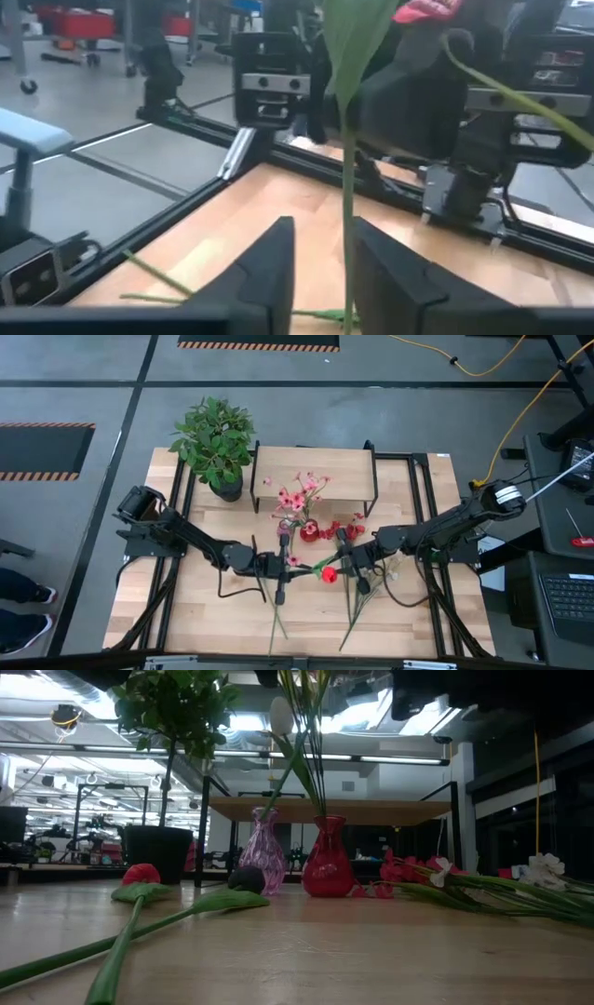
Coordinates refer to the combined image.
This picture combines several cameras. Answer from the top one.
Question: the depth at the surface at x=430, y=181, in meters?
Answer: Around 0.653 meters.

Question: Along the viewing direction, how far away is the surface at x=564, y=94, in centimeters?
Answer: The surface at x=564, y=94 sits about 16.8 centimeters away.

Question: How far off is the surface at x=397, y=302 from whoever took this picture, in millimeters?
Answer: About 72 millimeters from the camera.

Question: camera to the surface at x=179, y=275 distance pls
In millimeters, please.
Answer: I'd say 367 millimeters.

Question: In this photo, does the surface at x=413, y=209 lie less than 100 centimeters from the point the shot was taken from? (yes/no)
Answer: yes

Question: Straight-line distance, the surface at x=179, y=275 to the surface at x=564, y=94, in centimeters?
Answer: The distance is about 34.6 centimeters.

